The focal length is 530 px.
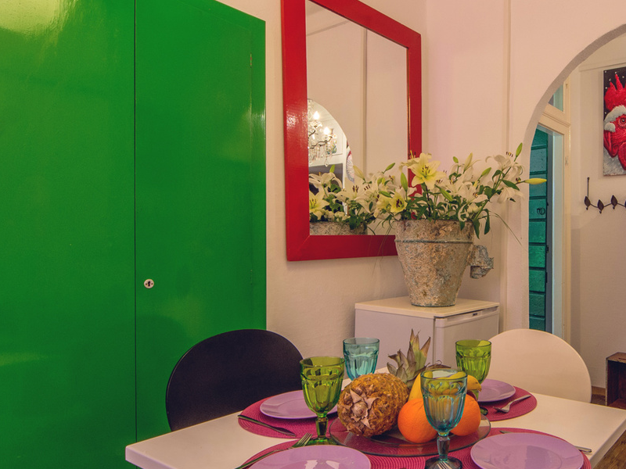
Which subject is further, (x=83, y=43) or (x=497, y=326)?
(x=497, y=326)

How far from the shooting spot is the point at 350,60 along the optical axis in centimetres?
260

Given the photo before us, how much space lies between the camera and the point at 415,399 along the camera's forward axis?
1096 mm

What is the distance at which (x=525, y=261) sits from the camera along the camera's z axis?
2601 millimetres

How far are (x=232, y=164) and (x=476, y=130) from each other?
1363 millimetres

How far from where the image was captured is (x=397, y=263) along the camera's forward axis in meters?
2.86

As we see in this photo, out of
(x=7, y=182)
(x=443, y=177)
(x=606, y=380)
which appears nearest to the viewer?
(x=7, y=182)

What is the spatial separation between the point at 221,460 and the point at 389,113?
2.06 meters

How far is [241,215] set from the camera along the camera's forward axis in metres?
2.15

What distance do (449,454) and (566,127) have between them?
3606 mm

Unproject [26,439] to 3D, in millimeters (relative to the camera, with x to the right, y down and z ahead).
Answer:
(-754, 570, 1658)

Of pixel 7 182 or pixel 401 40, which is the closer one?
pixel 7 182

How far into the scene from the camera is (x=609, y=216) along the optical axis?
12.3 ft

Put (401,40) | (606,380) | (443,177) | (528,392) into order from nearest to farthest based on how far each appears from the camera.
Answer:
(528,392), (443,177), (401,40), (606,380)

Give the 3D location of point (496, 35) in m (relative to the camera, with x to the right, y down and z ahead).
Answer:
(0.99, -1.07, 2.70)

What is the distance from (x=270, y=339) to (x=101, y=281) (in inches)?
21.0

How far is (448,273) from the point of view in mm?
2329

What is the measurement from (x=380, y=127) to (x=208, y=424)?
1805 millimetres

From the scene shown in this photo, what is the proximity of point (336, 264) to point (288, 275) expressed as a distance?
29 centimetres

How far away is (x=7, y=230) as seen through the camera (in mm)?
1647

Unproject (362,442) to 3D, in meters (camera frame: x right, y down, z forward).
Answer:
(0.12, 0.46, 1.16)

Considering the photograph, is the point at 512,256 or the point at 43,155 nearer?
the point at 43,155

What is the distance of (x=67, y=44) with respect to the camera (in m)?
1.76
